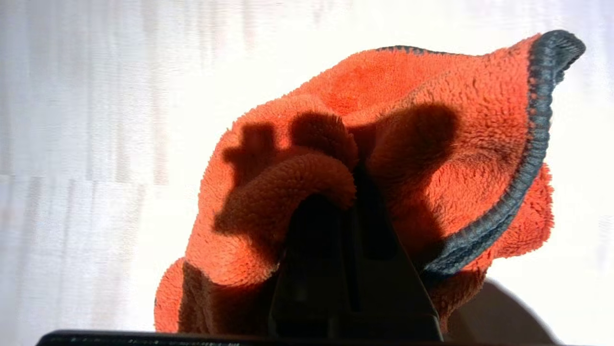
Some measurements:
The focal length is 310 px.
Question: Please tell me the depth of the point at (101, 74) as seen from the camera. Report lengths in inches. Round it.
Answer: About 6 inches.

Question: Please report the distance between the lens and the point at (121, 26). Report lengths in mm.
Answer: About 151 millimetres.

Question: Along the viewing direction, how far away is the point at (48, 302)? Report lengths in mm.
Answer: About 160 millimetres.

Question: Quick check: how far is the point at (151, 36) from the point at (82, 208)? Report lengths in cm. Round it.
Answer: About 10 centimetres.

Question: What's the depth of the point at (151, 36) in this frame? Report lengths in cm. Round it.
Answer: About 16 centimetres.

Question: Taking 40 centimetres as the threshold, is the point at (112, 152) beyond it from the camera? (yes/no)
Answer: No.

